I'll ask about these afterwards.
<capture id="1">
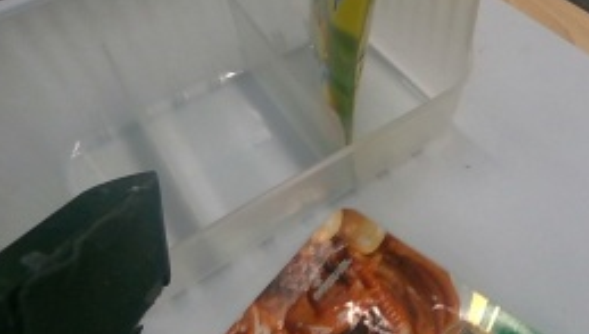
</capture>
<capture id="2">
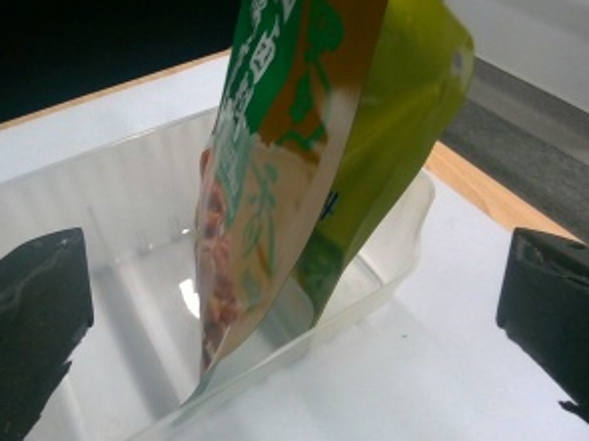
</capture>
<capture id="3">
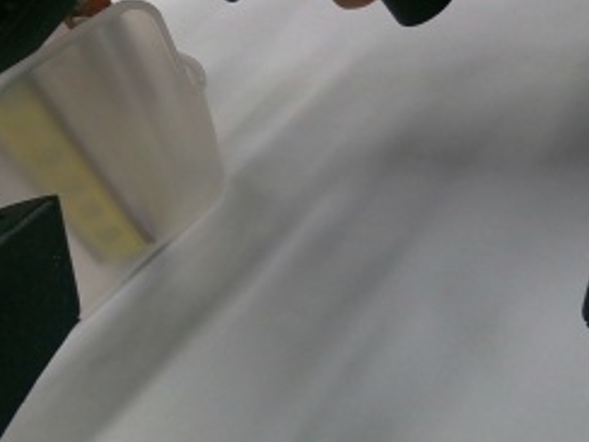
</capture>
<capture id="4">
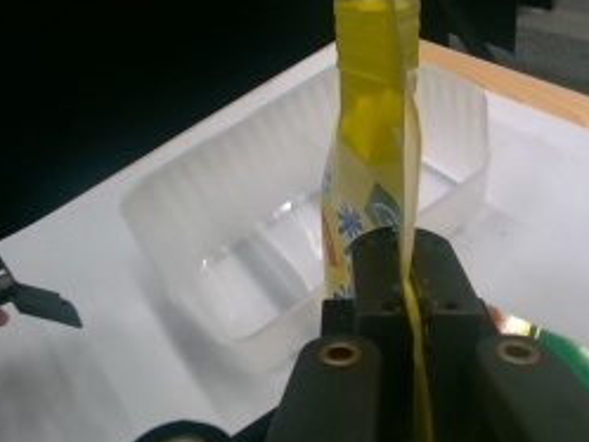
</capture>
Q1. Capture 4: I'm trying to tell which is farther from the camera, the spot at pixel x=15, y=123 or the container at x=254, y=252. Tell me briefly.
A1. The farther one is the spot at pixel x=15, y=123.

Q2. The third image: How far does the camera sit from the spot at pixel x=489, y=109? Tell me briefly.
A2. Depth: 21.8 cm.

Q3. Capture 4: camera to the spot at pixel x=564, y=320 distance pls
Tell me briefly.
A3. Roughly 29.4 cm.

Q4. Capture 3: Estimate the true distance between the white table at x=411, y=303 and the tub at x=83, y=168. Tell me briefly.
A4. Just about 10.8 cm.

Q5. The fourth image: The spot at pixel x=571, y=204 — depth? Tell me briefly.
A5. 35.1 cm or so.

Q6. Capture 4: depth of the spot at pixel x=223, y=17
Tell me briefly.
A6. I'd estimate 117.3 cm.

